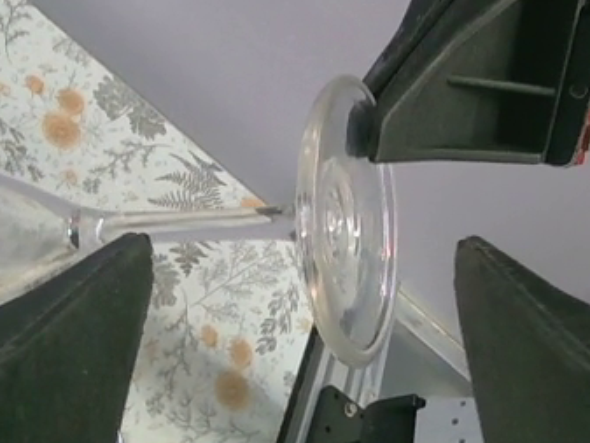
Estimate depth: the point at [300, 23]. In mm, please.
713 millimeters
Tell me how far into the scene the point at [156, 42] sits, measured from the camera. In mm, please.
779 millimeters
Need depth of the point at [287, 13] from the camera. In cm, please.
70.9 centimeters
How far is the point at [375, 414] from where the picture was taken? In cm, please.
62.5 centimeters
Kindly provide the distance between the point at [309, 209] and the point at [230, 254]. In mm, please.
607 millimeters
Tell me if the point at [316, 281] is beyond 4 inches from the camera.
Yes
